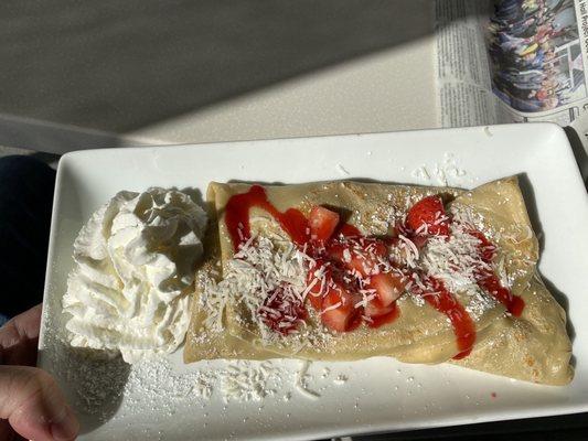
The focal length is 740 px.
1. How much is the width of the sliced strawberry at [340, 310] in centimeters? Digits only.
1.9
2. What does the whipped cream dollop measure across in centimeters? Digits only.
6.3
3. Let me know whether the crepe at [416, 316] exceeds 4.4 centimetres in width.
yes
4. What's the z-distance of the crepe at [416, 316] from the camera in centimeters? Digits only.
37.4
